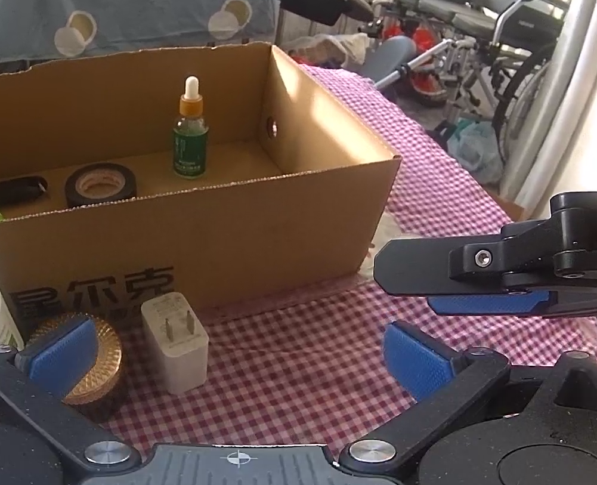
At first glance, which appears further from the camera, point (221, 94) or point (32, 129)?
point (221, 94)

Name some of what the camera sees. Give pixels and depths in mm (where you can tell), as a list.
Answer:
- gold-lidded jar [98, 371]
- white charger plug [176, 340]: 230 mm
- cardboard box [269, 235]: 275 mm
- wheelchair [495, 3]
- green dropper bottle [190, 129]: 369 mm
- black tape roll [100, 185]: 361 mm

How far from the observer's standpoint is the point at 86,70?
1.110ft

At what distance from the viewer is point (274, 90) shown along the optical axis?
416mm

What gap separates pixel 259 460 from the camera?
0.204ft

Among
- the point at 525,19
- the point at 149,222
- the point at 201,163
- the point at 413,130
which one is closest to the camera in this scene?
the point at 149,222

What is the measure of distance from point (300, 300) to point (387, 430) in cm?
25.2

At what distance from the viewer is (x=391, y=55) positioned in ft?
3.681

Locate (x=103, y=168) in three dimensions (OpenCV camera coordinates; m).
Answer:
(-0.174, -0.066, 0.370)

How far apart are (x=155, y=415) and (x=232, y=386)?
5.1 centimetres

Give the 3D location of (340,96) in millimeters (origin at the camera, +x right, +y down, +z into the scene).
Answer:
(59, -194, 580)

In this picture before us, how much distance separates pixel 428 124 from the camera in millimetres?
1601

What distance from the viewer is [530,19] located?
3.625 feet

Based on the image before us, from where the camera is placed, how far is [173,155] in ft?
1.389

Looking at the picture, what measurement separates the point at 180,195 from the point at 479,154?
50.38 inches

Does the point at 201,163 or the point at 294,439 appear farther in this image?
the point at 201,163

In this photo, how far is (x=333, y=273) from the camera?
0.339 meters

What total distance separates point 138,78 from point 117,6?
1223 millimetres
